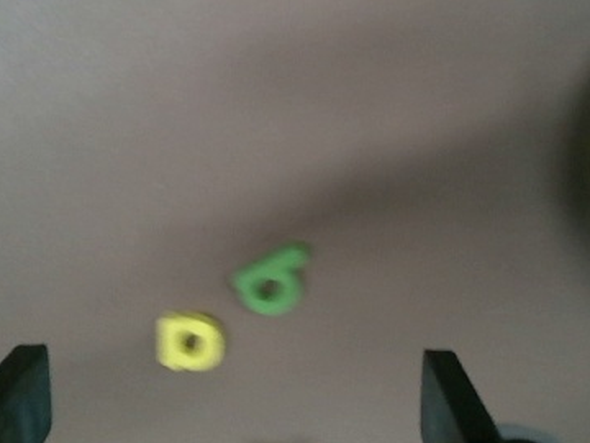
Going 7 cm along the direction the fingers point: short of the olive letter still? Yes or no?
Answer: Yes.
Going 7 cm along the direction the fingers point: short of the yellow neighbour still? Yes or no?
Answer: Yes.
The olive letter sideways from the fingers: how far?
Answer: 0.8 cm right.
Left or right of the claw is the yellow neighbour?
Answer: Left.
